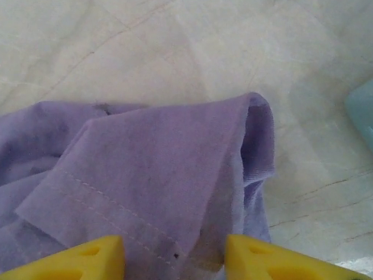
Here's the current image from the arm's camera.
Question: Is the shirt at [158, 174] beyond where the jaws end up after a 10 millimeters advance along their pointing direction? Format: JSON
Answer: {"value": true}

